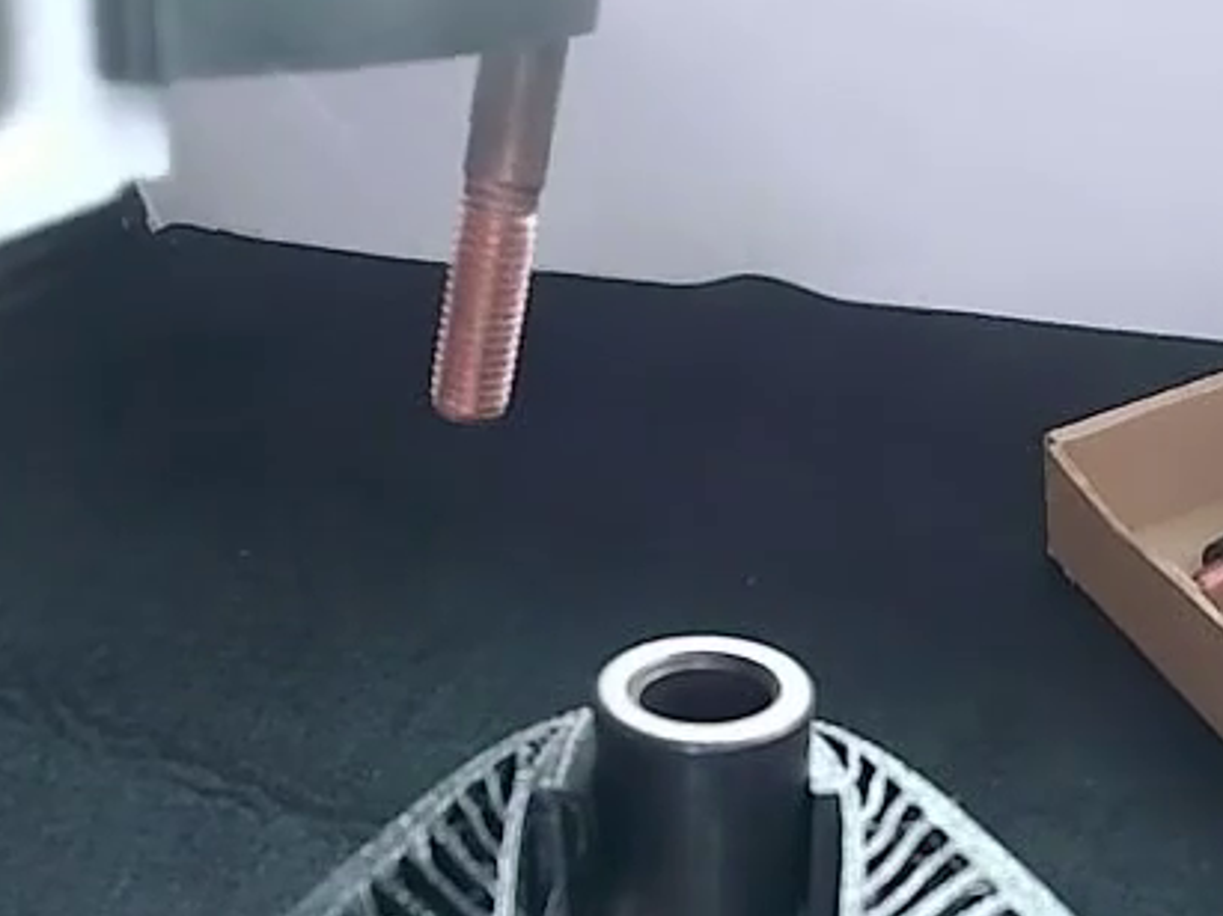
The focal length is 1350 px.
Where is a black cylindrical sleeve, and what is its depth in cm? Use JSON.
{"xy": [703, 878], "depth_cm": 12.0}
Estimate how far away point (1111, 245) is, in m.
0.48
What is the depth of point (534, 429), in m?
0.52
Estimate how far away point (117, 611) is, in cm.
46.5
